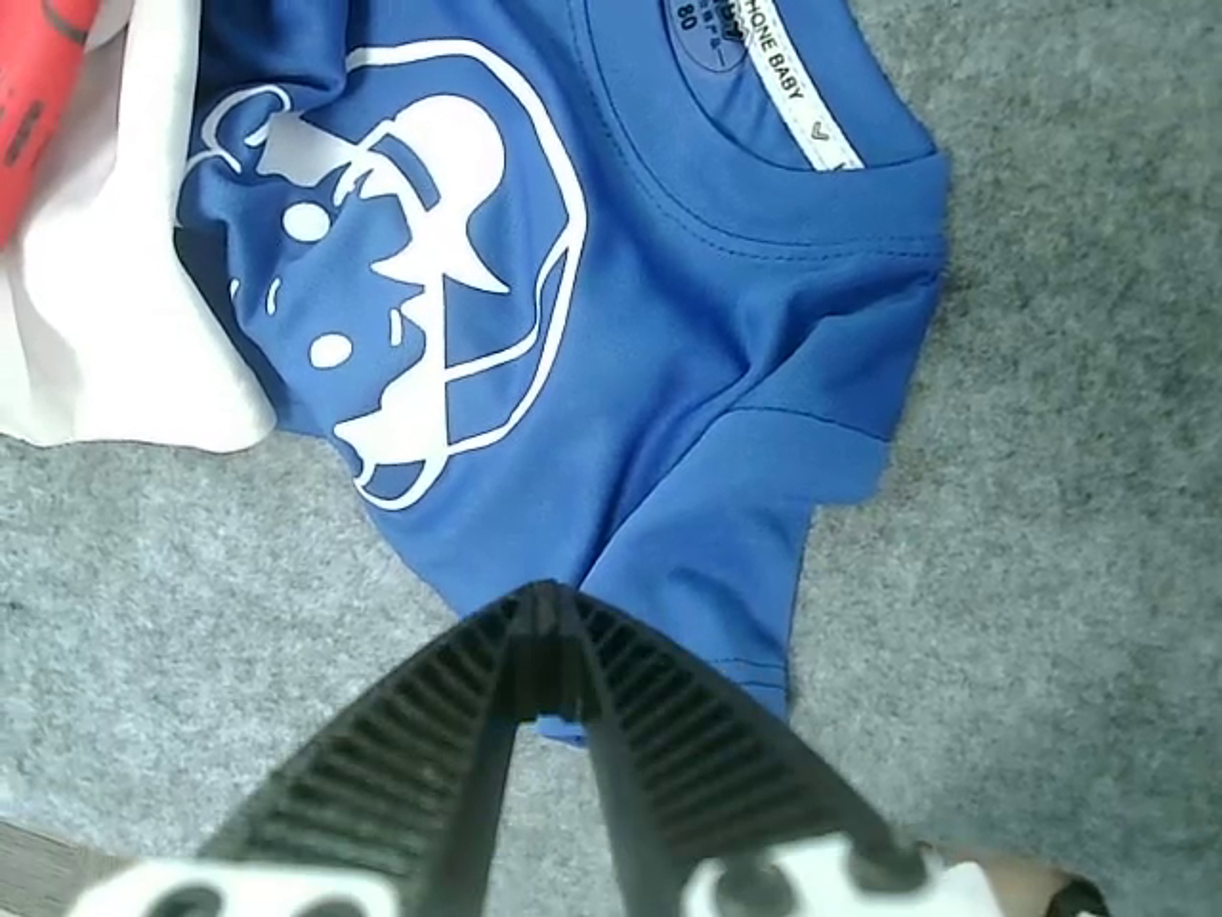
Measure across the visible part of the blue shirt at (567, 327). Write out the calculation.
Physical size ≈ 18.6 cm
Endpoints: (190, 280), (910, 371)
Size in pixels = √((910 − 190)² + (371 − 280)²) = 726 px
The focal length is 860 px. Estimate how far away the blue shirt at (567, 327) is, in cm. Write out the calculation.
Distance = focal length × physical size / size in pixels = 860 × 18.6 / 726 = 22.0 cm
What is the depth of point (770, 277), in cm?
22.6
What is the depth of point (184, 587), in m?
0.273
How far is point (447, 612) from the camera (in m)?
0.262
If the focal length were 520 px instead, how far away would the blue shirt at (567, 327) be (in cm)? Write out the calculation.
Distance = focal length × physical size / size in pixels = 520 × 18.6 / 726 = 13.3 cm
